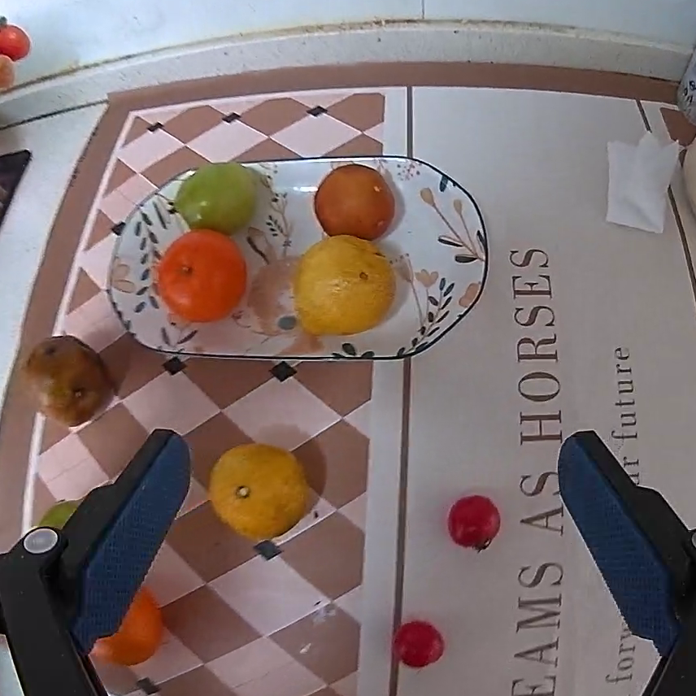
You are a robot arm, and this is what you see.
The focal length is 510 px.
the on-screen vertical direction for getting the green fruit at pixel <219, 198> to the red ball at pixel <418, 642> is down
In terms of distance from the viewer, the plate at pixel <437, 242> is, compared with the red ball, farther.
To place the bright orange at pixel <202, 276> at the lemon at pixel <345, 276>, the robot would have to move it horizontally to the right in the image.
